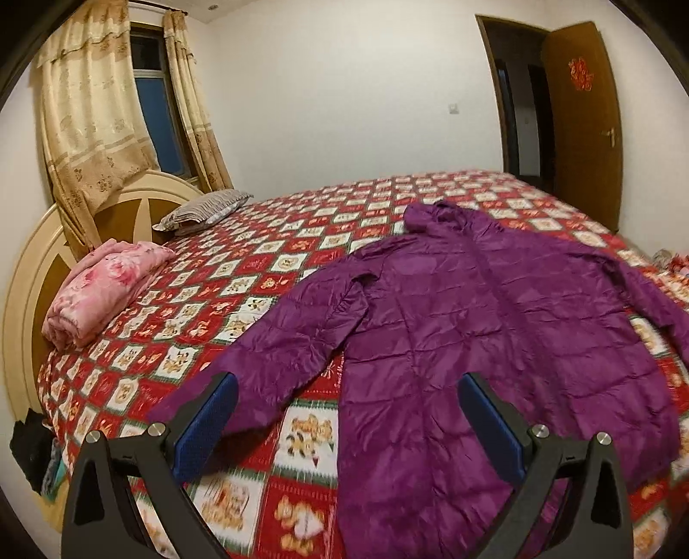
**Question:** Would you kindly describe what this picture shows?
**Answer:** A purple quilted jacket is spread out on a bed with a red and white checked cover, with a pink folded bedding item and a grey patterned pillow near the headboard, and two gripper fingers in the foreground.

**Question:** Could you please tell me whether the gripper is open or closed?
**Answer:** The gripper is open.

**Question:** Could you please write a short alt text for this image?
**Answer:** A purple jacket laid flat on a bed in a bedroom, seen from a gripper's camera.

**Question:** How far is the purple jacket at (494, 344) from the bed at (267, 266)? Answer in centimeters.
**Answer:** 53.5 centimetres

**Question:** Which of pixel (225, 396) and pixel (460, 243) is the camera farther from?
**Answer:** pixel (460, 243)

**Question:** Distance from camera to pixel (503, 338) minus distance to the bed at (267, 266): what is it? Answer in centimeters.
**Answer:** -36.3 centimetres

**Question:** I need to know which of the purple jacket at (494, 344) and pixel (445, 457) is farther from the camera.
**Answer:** the purple jacket at (494, 344)

